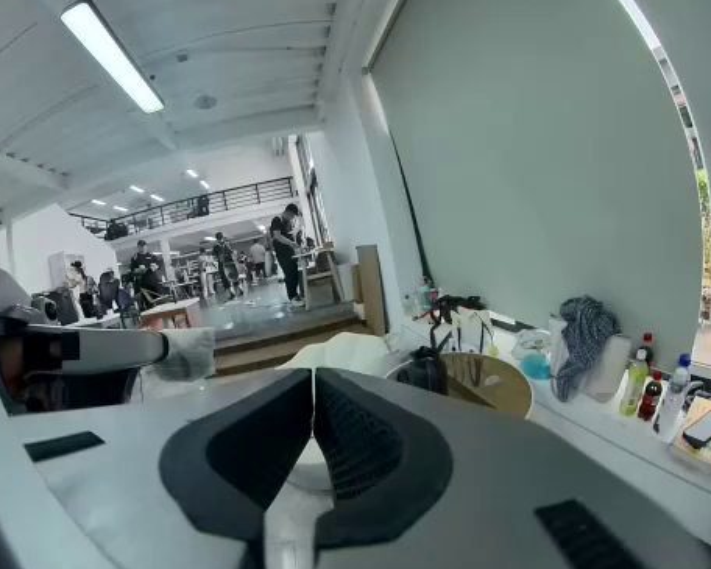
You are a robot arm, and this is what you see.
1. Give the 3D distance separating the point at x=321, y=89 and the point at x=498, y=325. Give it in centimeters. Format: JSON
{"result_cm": 274.1}
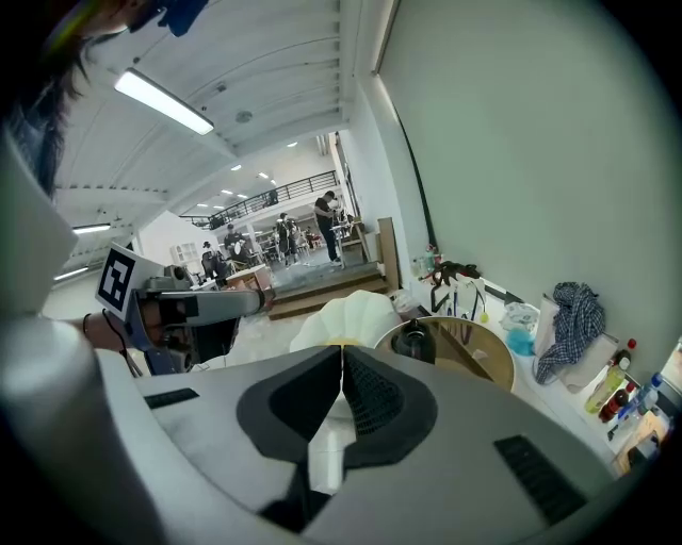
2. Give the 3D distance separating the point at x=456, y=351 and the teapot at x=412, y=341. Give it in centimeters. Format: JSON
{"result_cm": 61.8}
